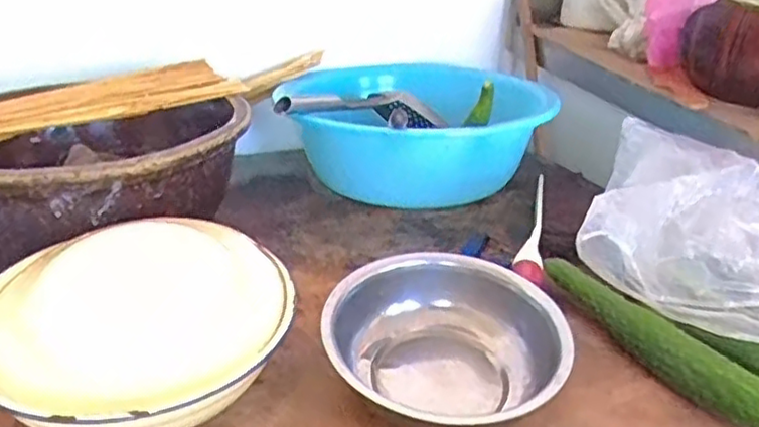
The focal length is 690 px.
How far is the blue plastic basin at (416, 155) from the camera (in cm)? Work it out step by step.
Endpoints: (273, 103), (561, 103)
Physical size ≈ 42.6 cm
Apparent size = 561 − 273 = 288 px
Distance from the camera = focal length × physical size ÷ apparent size = 690 × 42.6 ÷ 288 = 102.1 cm
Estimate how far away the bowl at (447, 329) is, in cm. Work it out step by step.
Endpoints: (321, 342), (574, 344)
Physical size ≈ 21.6 cm
Apparent size = √((574 − 321)² + (344 − 342)²) = 253 px
Distance from the camera = focal length × physical size ÷ apparent size = 690 × 21.6 ÷ 253 = 58.9 cm
